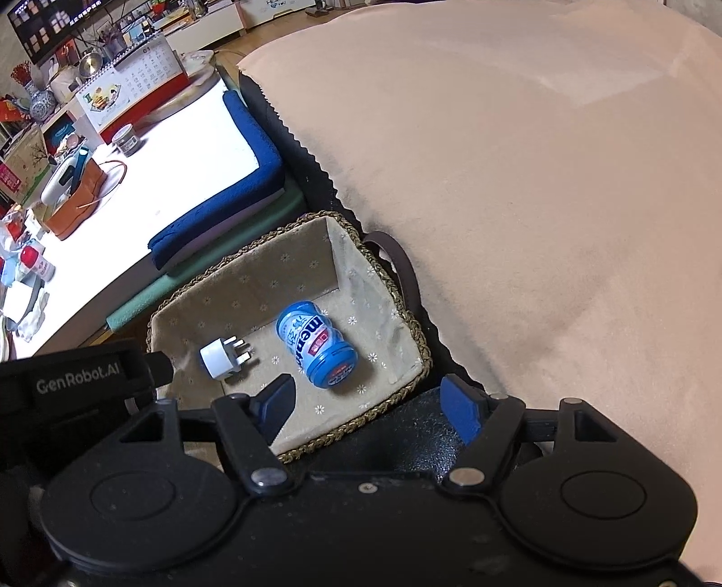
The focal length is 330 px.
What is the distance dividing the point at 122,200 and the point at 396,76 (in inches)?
18.93

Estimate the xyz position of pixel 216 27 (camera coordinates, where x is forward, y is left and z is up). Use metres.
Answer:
(1.561, 1.053, 1.835)

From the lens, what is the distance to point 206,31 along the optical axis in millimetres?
1552

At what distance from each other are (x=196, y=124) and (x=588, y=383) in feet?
2.252

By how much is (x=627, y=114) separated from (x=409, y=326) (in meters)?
0.296

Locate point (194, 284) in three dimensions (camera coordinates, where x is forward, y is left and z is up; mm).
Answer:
(287, 166, 12)

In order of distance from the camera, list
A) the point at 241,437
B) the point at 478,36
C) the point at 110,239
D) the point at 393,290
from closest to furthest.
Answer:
the point at 241,437 → the point at 393,290 → the point at 478,36 → the point at 110,239

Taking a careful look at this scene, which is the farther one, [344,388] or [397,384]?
[344,388]

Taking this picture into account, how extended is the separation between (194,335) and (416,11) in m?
0.660

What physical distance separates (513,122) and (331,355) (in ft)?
0.820

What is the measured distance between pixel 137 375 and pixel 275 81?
0.443 m

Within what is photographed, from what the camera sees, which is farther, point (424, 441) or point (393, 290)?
point (393, 290)

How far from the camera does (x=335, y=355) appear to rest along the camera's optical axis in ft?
0.906

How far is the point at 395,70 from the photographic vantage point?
0.320 metres

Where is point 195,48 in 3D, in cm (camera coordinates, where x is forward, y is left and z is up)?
(161.0, 120.7, 170.1)

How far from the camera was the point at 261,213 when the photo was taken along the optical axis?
0.414 m

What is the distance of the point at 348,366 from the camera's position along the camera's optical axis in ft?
0.944

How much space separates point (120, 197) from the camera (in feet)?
1.489

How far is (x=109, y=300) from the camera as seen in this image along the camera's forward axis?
37.3 cm

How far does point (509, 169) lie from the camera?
21.8 centimetres

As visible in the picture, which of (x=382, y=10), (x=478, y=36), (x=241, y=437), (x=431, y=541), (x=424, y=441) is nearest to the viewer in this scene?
(x=431, y=541)

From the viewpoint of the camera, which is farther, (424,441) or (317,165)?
(317,165)

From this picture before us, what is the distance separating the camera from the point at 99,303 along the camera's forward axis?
36.5cm
